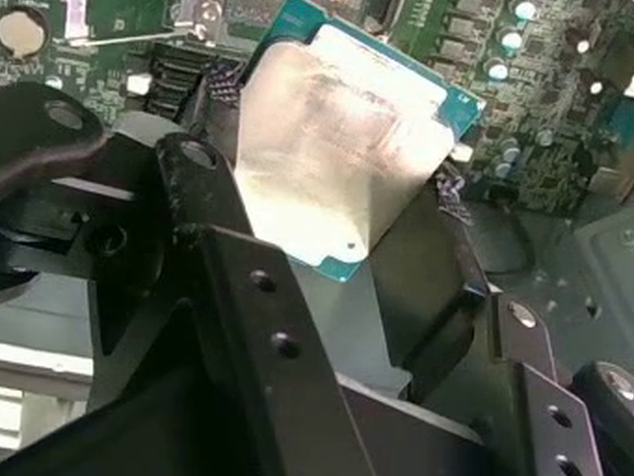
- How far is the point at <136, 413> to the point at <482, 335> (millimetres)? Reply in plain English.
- In the real scene, the point at <136, 413> and the point at <482, 335> are separated by 60 millimeters, point to point.
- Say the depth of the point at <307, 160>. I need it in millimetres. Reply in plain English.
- The range from the camera to the point at <307, 160> is 141 millimeters.
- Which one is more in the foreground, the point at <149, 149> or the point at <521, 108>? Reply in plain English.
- For the point at <149, 149> versus the point at <521, 108>, closer to the camera is the point at <149, 149>.
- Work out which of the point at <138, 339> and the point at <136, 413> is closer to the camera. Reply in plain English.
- In this photo, of the point at <138, 339> and the point at <136, 413>, the one closer to the camera is the point at <136, 413>.
